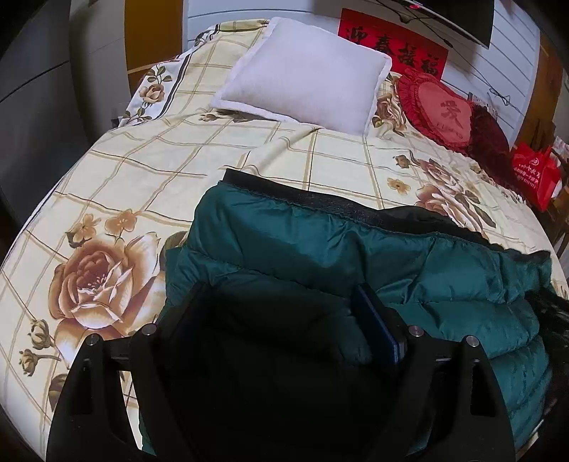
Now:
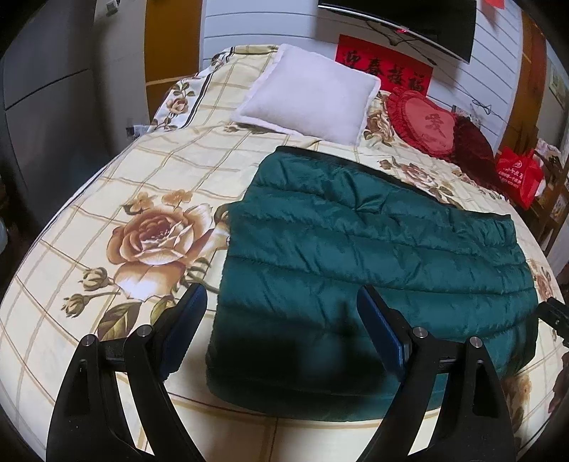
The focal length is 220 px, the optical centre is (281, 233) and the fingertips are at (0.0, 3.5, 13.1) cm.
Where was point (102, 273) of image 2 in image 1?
[45, 328]
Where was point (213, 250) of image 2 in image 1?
[150, 317]
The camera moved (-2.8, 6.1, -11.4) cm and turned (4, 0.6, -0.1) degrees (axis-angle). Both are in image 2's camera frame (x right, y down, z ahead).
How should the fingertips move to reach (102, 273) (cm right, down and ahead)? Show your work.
Same point in image 1: (45, 328)
Lens distortion: too large to triangulate
Depth ≈ 21.6 cm
Right of the camera ≈ -23.7 cm
Down from the camera ≈ 5.3 cm
Offset = (right, down, depth) − fingertips = (-23.7, 5.3, 21.6) − (0.0, 3.5, 13.1) = (-23.7, 1.8, 8.5) cm
Between the fingers? no
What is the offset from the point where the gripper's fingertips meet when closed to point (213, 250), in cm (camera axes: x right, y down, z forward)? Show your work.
Same point in image 1: (150, 317)
Lens distortion: too large to triangulate
Depth ≈ 25.7 cm
Right of the camera ≈ -8.3 cm
Down from the camera ≈ 2.0 cm
Offset = (right, down, depth) − fingertips = (-8.3, 2.0, 25.7) − (0.0, 3.5, 13.1) = (-8.3, -1.5, 12.6) cm
Between the fingers? no
